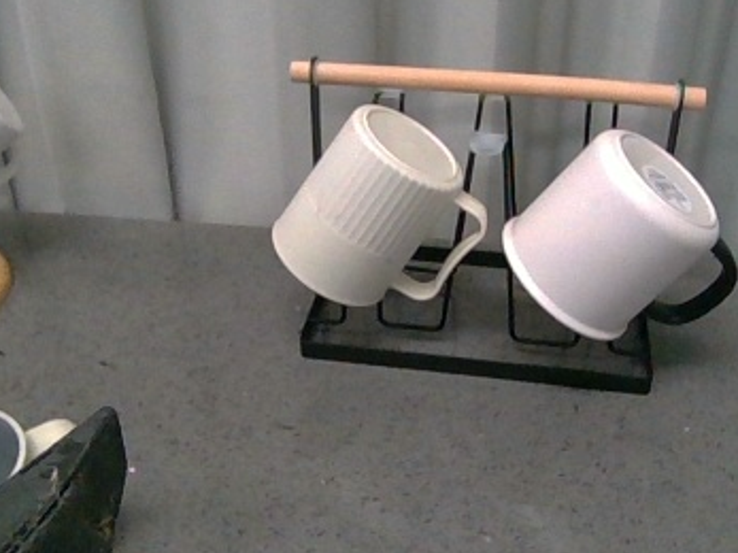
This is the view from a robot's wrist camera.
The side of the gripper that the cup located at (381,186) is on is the left.
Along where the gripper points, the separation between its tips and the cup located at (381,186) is 13.6 inches.
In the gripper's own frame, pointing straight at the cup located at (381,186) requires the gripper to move down.
